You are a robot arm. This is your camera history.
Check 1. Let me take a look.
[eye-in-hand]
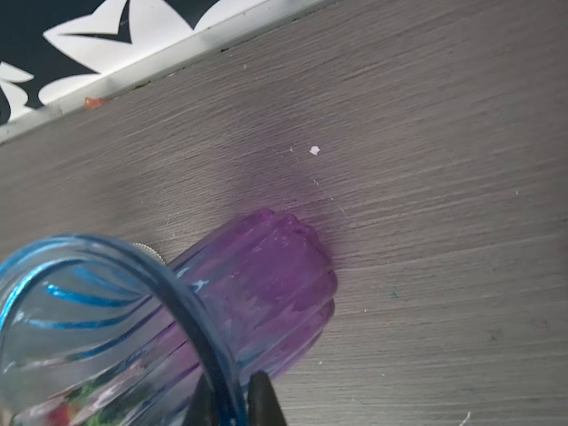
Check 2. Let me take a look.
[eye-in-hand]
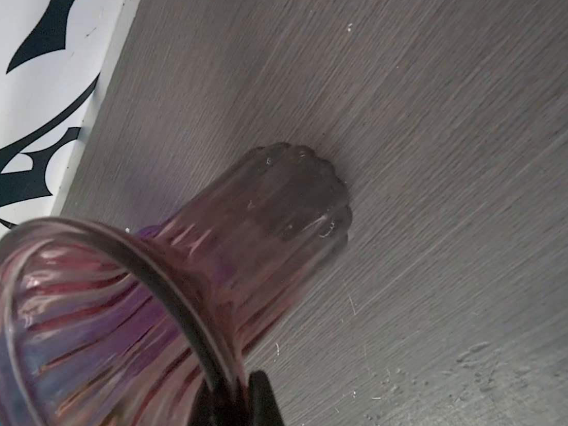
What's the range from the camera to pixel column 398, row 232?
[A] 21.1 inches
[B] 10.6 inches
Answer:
B
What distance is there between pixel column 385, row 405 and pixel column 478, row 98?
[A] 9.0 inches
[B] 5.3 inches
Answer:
A
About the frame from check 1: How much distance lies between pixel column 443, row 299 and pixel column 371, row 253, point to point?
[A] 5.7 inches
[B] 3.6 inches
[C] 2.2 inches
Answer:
C
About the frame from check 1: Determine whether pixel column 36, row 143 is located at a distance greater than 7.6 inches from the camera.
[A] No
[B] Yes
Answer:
B
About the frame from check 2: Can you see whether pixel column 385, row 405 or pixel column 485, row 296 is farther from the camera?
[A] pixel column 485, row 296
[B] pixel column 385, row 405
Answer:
B
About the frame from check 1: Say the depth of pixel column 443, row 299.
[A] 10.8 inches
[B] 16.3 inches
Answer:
A
